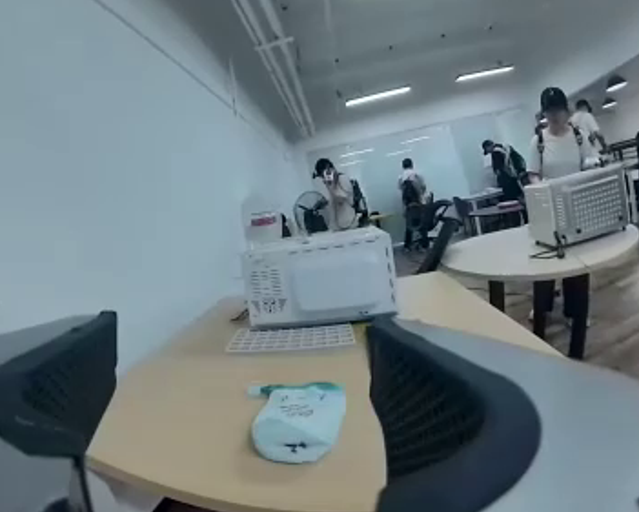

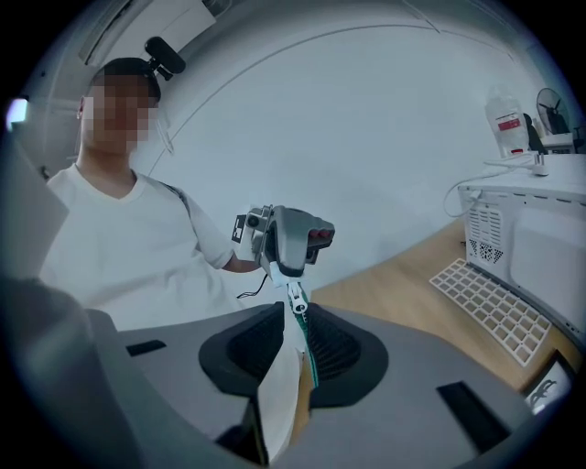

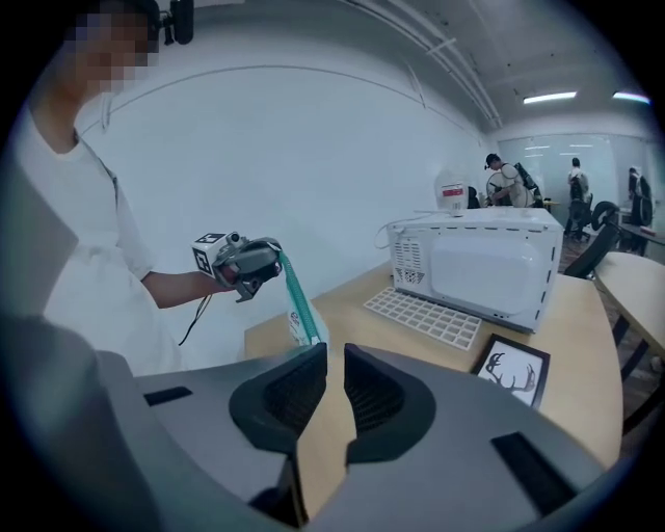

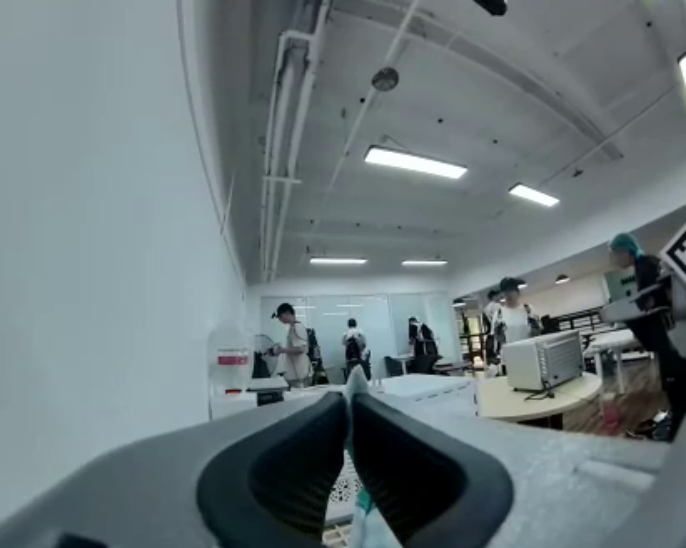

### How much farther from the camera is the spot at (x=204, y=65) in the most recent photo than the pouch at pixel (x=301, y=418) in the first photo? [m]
0.54

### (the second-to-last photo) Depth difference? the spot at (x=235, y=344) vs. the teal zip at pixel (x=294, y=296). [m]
0.46

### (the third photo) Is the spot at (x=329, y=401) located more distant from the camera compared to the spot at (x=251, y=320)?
no

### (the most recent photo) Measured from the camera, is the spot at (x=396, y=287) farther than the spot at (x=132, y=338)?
yes

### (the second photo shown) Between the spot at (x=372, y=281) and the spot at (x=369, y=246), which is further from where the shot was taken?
spot at (x=369, y=246)

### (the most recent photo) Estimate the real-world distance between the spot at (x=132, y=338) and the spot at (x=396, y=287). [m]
5.41

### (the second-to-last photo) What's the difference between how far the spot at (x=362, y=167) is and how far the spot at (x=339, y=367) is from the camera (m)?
0.57

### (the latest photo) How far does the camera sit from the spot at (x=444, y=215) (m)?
5.15

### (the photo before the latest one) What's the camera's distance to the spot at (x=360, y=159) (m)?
0.89

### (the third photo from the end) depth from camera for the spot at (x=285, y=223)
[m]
0.15

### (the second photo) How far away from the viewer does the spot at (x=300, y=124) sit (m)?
0.61

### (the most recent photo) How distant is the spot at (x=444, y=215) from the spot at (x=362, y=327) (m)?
3.02

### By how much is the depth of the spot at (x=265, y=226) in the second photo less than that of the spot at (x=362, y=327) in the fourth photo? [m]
5.18

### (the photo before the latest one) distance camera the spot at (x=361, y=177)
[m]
0.91

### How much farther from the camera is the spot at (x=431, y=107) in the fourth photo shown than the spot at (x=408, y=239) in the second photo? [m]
1.95

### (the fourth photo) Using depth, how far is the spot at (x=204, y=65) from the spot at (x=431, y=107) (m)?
2.56

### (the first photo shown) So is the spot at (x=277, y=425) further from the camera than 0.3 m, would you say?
yes

